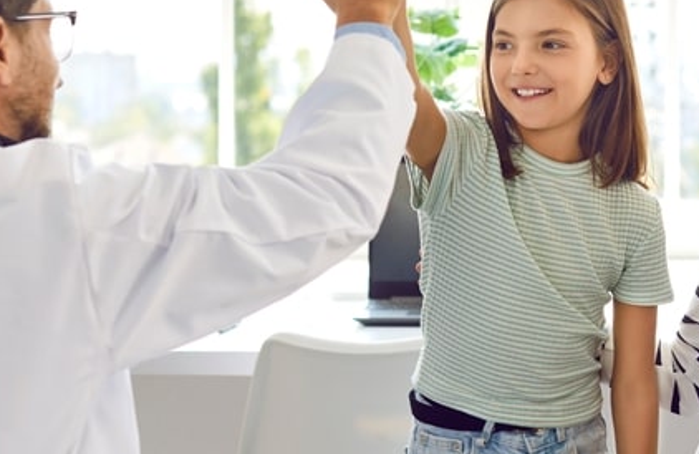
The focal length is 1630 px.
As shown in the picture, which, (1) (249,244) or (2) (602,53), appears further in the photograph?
(2) (602,53)

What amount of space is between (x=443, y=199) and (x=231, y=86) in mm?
1565

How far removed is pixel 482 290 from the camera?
179 centimetres

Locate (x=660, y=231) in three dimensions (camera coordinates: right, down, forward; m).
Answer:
(0.35, 0.00, 1.82)

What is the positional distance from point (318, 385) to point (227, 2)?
4.62ft

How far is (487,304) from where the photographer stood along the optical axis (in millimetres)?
1782

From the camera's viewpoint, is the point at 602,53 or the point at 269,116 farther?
the point at 269,116

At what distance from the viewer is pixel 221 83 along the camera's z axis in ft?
10.9

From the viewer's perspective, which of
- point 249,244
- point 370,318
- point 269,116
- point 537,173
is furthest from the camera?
point 269,116

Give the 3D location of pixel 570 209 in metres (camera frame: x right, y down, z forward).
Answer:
(0.25, -0.02, 1.80)

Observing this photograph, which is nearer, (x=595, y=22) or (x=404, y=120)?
(x=404, y=120)

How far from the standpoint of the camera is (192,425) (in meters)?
2.73

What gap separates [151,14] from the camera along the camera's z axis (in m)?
3.33

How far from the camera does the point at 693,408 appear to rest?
1.92 m

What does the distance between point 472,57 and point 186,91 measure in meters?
0.79

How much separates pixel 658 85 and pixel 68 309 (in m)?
2.20

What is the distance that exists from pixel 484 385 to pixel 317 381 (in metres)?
0.36

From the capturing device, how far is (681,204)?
324cm

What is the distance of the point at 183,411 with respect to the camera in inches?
108

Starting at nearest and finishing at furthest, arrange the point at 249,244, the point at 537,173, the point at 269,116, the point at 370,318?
the point at 249,244 → the point at 537,173 → the point at 370,318 → the point at 269,116

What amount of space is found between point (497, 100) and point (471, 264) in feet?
0.65

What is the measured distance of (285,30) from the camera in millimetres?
3298

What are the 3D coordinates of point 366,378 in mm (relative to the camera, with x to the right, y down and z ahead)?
(22, 191, 2060)
